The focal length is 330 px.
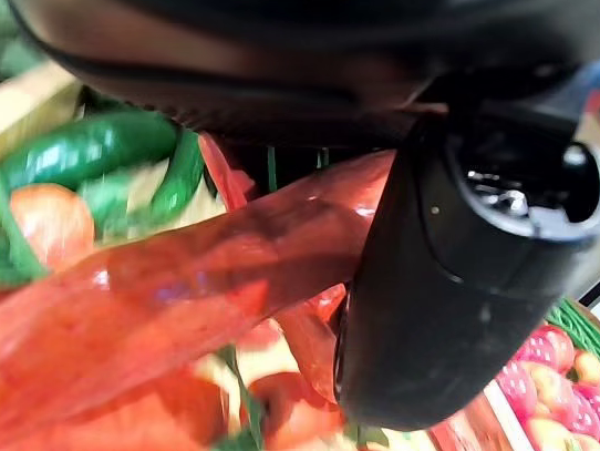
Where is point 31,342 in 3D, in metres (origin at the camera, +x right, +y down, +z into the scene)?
(-0.057, 0.025, 0.077)

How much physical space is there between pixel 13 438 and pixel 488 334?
11.3 cm

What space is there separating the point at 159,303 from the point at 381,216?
0.054 meters

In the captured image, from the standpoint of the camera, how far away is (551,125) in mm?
47

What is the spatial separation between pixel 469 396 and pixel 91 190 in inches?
8.89

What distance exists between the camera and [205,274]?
0.268ft

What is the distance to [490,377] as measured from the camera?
0.066 metres

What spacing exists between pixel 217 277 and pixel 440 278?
0.051 meters

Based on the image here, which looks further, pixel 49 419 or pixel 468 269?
pixel 49 419

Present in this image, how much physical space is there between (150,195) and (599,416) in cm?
51.1

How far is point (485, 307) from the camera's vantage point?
5.5 centimetres

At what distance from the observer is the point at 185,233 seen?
0.288 feet

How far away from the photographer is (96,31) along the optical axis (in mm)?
51

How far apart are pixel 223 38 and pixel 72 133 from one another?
230 mm

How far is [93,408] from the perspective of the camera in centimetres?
12.0

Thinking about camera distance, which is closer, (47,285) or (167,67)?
(167,67)

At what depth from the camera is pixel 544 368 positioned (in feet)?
1.122

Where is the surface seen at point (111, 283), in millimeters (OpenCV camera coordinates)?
(-42, 13, 81)

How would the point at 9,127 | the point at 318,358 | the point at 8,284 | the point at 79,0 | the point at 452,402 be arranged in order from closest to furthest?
the point at 79,0
the point at 452,402
the point at 318,358
the point at 8,284
the point at 9,127

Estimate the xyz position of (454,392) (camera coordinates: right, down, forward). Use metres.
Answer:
(0.033, 0.036, 0.070)

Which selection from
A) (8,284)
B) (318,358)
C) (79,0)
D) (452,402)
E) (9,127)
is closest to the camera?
(79,0)

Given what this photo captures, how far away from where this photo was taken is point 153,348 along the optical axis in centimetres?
8.2

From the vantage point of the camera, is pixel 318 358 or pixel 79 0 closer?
pixel 79 0
